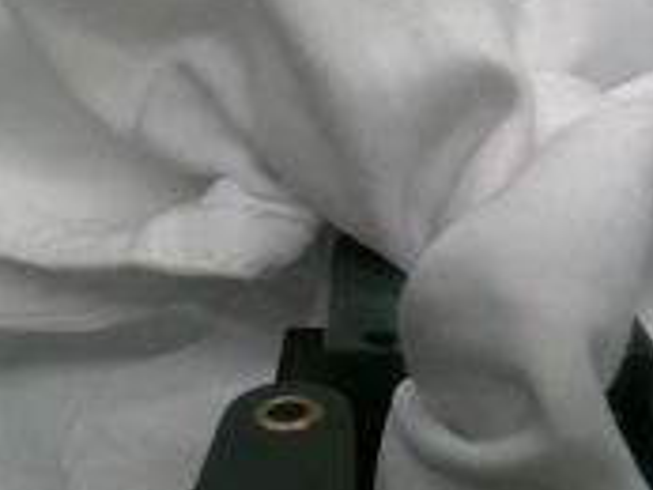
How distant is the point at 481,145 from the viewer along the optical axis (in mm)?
95

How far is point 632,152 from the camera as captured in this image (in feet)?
0.261

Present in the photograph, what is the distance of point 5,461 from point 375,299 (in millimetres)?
91

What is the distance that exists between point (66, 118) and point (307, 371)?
68mm

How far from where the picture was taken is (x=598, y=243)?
73 millimetres

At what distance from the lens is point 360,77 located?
94 mm

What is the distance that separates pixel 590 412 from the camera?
0.218 feet

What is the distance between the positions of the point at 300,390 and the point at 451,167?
0.033m

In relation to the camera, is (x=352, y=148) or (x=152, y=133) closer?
(x=352, y=148)

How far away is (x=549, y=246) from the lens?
0.236 ft

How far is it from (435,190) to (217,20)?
0.037 meters

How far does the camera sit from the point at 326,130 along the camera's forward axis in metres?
0.097

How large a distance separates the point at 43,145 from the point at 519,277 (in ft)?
0.302

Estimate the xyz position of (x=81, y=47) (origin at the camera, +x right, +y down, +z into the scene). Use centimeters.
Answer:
(-3.4, -2.7, 11.6)

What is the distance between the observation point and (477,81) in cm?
9.3

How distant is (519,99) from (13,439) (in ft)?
0.365

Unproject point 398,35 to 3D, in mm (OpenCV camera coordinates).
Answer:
(8, -24, 94)

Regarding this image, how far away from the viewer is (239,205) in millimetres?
115

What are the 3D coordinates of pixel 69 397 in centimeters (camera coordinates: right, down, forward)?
(-4.5, 2.7, 14.7)
